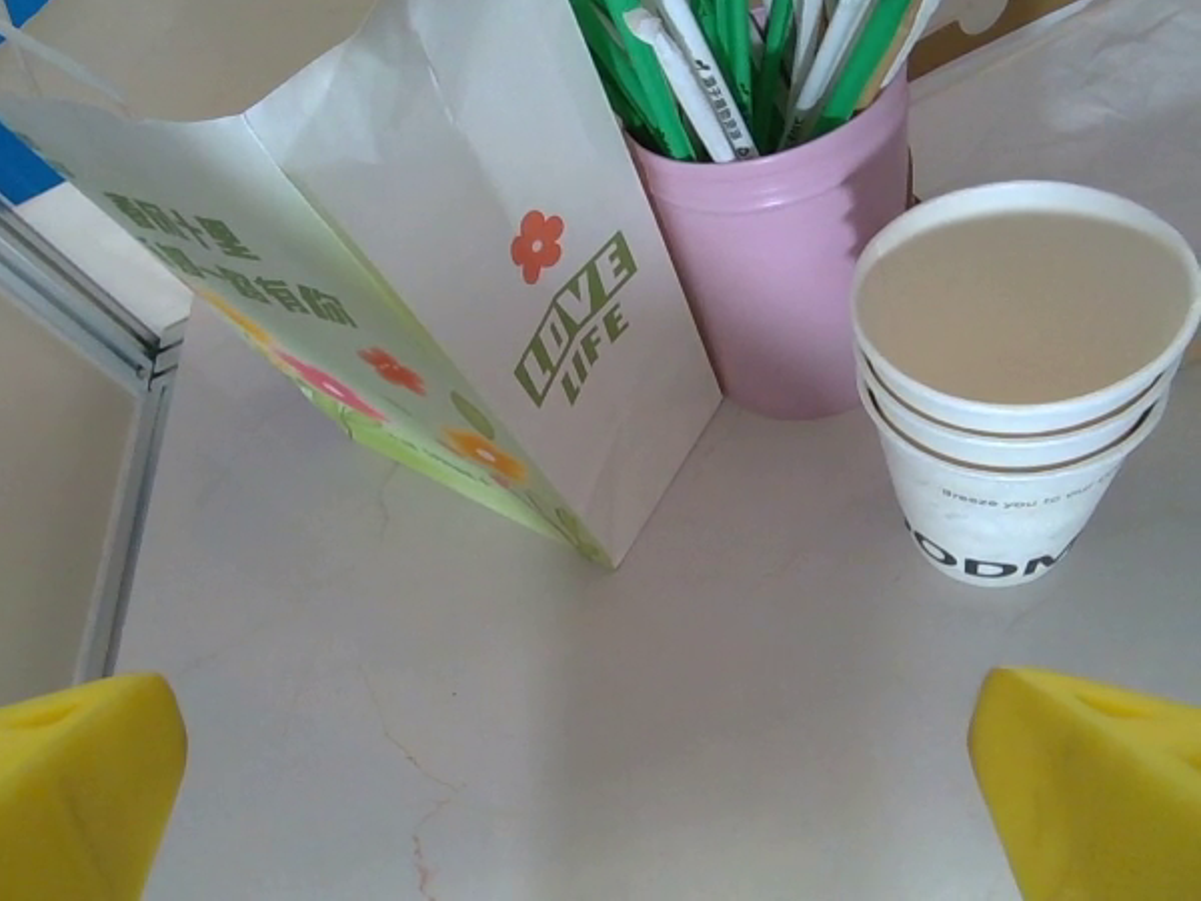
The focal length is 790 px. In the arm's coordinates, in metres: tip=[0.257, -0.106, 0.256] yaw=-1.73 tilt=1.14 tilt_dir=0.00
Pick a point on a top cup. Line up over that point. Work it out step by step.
Top cup: pixel (1025, 305)
Where the gripper would land: below the image
Error right in the image ≈ 0.104 m
Error up in the image ≈ 0.135 m
Image right, in the arm's axes = (cos(yaw), sin(yaw)) = (cos(-1.73), sin(-1.73)) = (-0.159, -0.987)
Image up, in the arm's axes = (-sin(yaw), cos(yaw)) = (0.987, -0.159)
Move = error right × image right + error up × image up = 0.104 × (-0.159, -0.987) + 0.135 × (0.987, -0.159) = (0.117, -0.124) m
Target = tip + move = (0.257, -0.106) + (0.117, -0.124) = (0.374, -0.230) m
Distance to move = √(0.117² + (-0.124)²) = 0.170 m
Lined up before the move (within 0.02 m)? 0.170 ≥ 0.02, so no
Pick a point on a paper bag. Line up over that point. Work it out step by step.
Paper bag: pixel (357, 135)
Where the gripper would land: below the image
Error right in the image ≈ -0.057 m
Error up in the image ≈ 0.151 m
Image right, in the arm's axes = (cos(yaw), sin(yaw)) = (cos(-1.73), sin(-1.73)) = (-0.159, -0.987)
Image up, in the arm's axes = (-sin(yaw), cos(yaw)) = (0.987, -0.159)
Move = error right × image right + error up × image up = -0.057 × (-0.159, -0.987) + 0.151 × (0.987, -0.159) = (0.158, 0.032) m
Target = tip + move = (0.257, -0.106) + (0.158, 0.032) = (0.415, -0.074) m
Distance to move = √(0.158² + 0.032²) = 0.161 m
Lined up before the move (within 0.02 m)? 0.161 ≥ 0.02, so no
